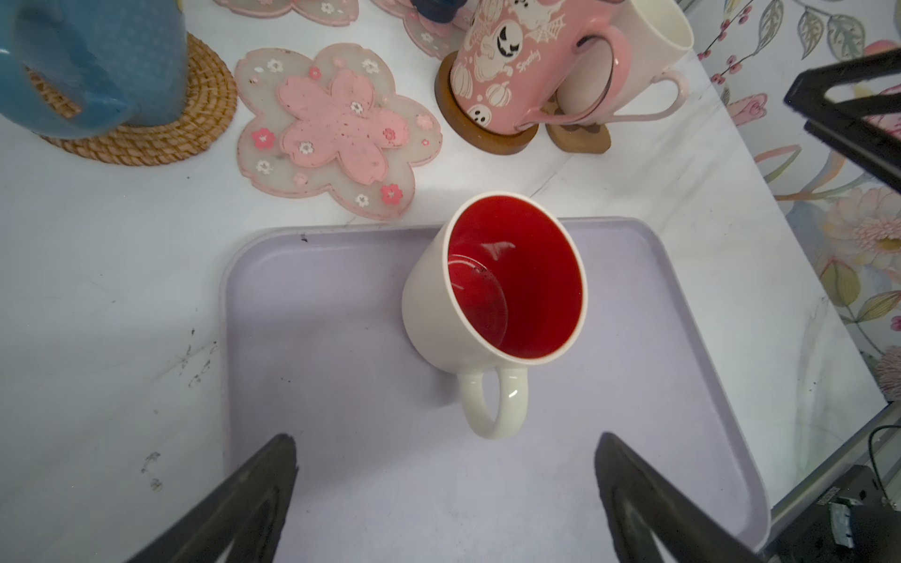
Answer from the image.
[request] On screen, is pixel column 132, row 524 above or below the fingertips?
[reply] Below
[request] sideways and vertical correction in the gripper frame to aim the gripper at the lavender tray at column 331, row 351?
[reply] 6.6 centimetres to the left, then 3.5 centimetres down
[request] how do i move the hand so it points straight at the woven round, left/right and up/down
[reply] 16.5 centimetres to the left, then 7.4 centimetres up
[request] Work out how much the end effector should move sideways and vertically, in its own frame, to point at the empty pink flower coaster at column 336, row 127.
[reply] 8.0 centimetres to the left, then 7.3 centimetres up
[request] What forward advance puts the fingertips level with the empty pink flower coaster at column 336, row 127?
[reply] Around 20.2 centimetres
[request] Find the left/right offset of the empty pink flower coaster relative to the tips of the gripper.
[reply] 8.0 centimetres to the left
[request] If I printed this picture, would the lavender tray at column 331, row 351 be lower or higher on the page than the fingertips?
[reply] Higher
